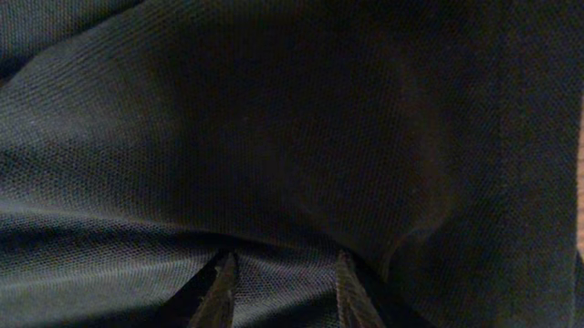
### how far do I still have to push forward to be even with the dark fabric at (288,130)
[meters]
Roughly 0.016 meters.

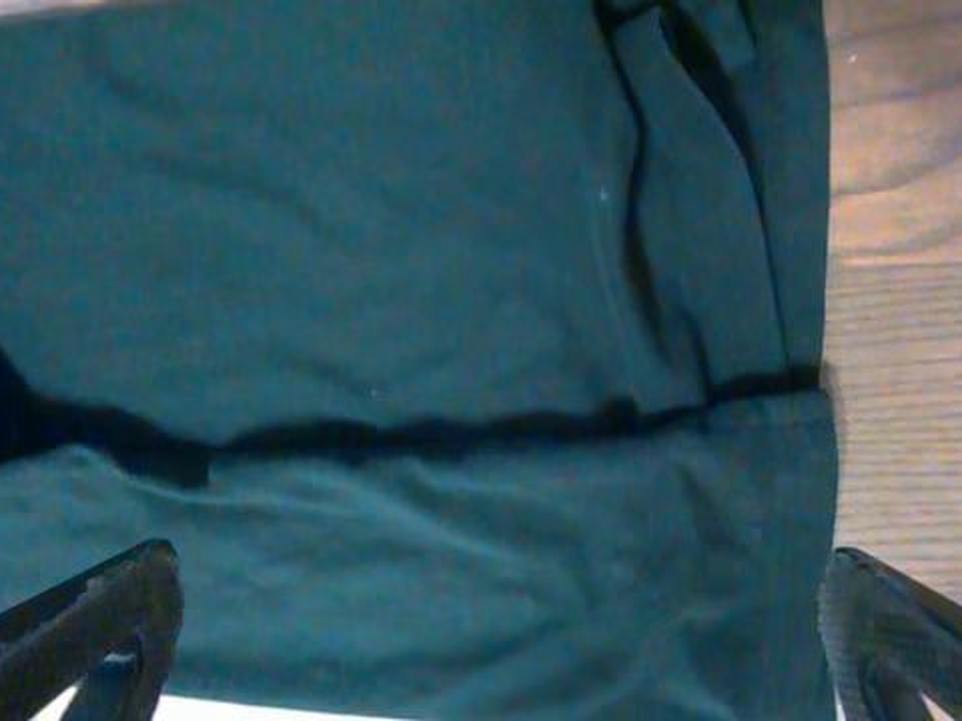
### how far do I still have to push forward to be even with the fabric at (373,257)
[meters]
Roughly 0.153 meters.

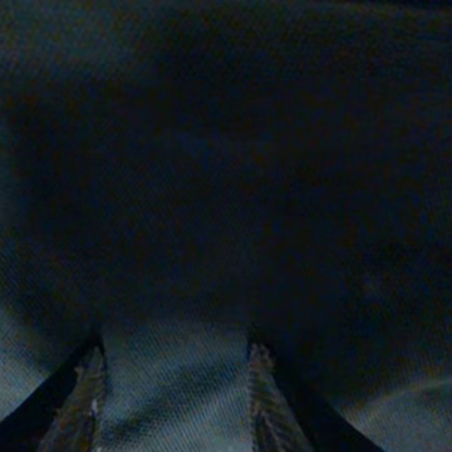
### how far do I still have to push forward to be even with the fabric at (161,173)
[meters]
Roughly 0.013 meters.

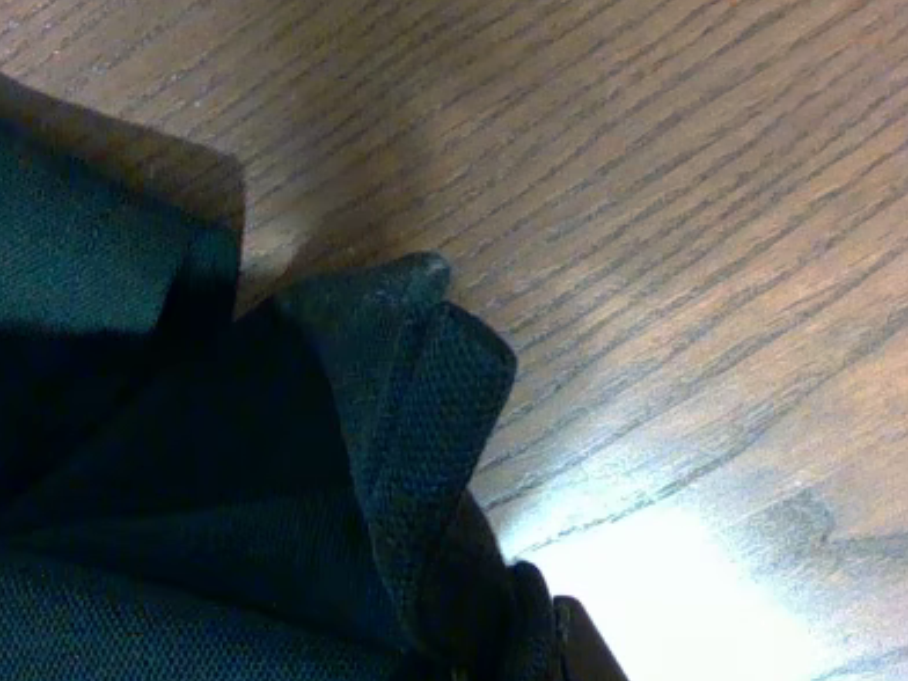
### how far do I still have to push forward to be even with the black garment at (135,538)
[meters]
Roughly 0.041 meters.

